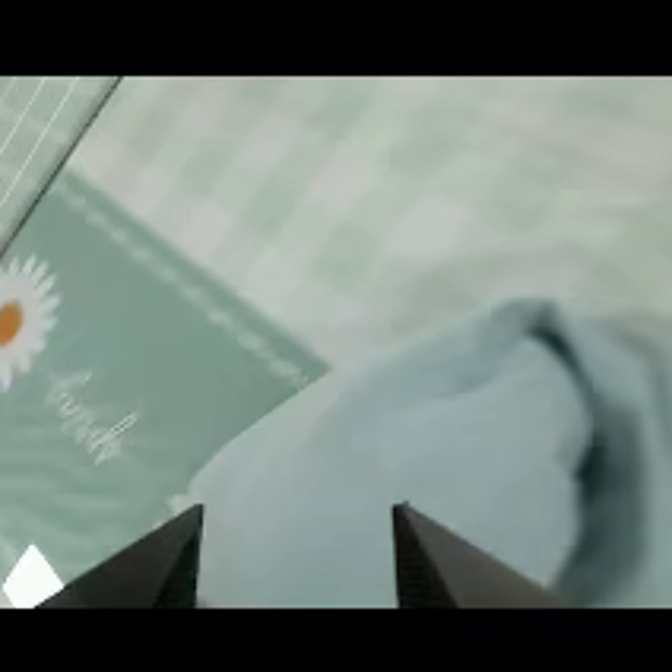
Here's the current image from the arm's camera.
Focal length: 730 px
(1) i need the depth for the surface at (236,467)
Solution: 17.4 inches.
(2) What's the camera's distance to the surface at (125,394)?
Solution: 20.0 inches.
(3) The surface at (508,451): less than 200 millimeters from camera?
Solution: Nope.
